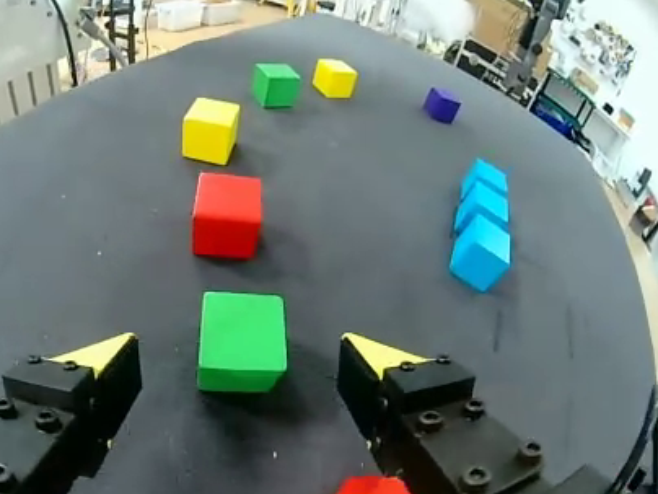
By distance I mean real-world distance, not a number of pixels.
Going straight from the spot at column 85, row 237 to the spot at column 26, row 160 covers 0.090 m.
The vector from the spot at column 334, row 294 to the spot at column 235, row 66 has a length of 0.275 m.
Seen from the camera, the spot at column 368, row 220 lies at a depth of 0.218 m.
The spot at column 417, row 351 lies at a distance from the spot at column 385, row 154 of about 0.171 m.
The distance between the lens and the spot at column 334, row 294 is 0.174 m.
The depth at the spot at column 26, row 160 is 0.155 m.
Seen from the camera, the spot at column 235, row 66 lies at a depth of 0.317 m.
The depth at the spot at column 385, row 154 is 0.280 m.
